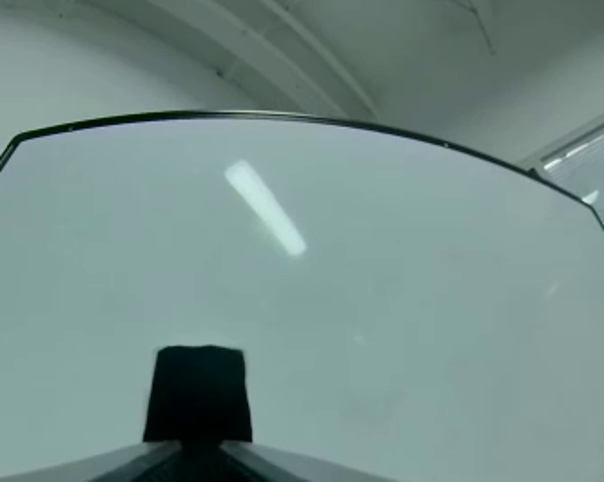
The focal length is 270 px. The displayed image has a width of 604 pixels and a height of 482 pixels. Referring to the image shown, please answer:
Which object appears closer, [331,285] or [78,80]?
[331,285]

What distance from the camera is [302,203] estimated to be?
0.27 meters

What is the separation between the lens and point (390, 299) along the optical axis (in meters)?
0.23

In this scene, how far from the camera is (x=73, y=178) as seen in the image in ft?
0.72

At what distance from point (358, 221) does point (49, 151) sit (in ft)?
1.17

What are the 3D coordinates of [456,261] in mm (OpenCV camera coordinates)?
(155, 16, 281)

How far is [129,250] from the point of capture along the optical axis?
0.19 m

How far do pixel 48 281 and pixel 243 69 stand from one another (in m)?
2.14

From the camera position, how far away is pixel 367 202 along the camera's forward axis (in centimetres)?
29.3

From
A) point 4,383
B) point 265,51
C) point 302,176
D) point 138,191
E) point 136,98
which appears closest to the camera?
point 4,383

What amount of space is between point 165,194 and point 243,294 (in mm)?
123

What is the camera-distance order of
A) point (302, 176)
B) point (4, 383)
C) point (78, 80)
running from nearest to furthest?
point (4, 383) → point (302, 176) → point (78, 80)

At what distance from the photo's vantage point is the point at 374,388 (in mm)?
178

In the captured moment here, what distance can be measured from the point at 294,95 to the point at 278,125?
1845 mm

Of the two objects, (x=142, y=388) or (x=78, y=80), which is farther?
(x=78, y=80)

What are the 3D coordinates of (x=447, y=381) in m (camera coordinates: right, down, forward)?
(0.119, 0.100, 0.199)

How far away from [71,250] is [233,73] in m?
2.10

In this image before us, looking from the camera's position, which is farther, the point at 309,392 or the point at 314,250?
the point at 314,250

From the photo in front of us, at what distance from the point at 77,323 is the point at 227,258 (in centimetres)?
12.5

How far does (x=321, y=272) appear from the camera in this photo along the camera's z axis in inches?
8.78

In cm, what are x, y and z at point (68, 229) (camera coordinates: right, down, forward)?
(-19.8, -2.1, 18.2)

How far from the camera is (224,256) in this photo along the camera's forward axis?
0.678 feet

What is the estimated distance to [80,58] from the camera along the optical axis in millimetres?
850
